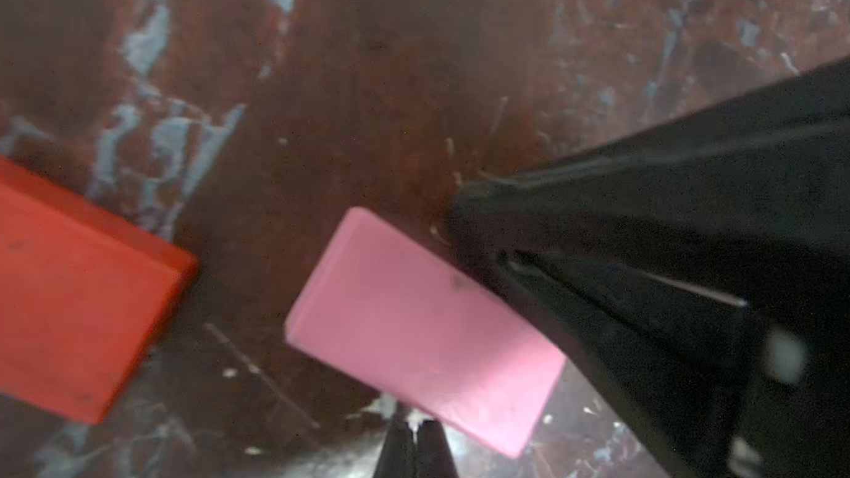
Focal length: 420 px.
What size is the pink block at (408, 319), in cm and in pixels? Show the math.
Real size ~ 6.1 cm
Endpoints: (314, 270), (550, 392)
Size in the image = sqrt((550 - 314)**2 + (392 - 270)**2) = 266 px
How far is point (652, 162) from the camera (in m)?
0.063
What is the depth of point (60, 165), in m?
0.082
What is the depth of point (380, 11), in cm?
9.6
